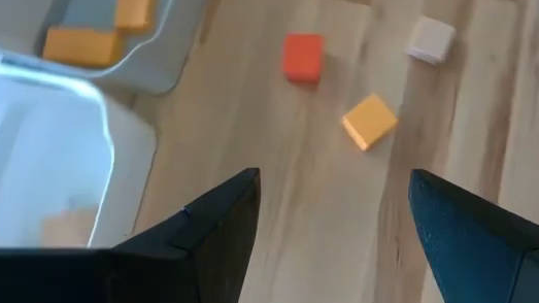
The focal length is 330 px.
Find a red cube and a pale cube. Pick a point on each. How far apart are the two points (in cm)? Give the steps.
Red cube: at (303, 56), depth ≈ 26.0 cm
Pale cube: at (431, 39), depth ≈ 27.3 cm
Difference across the image ≈ 10.6 cm
Depth difference = 27.3 - 26.0 = 1.3 cm
Distance = √(difference across the image² + depth difference²) = √(10.6² + 1.3²) = 10.7 cm
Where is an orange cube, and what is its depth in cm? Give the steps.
Position in the image: (369, 121)
Edge pixels: (351, 137), (387, 105)
Apparent size = √((387 - 351)² + (137 - 105)²) = 48 px
Physical size ≈ 3.6 cm
Distance from the camera = focal length · physical size / apparent size = 330 · 3.6 / 48 = 24.8 cm
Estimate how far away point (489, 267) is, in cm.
6.8
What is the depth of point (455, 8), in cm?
29.4
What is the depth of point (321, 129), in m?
0.280
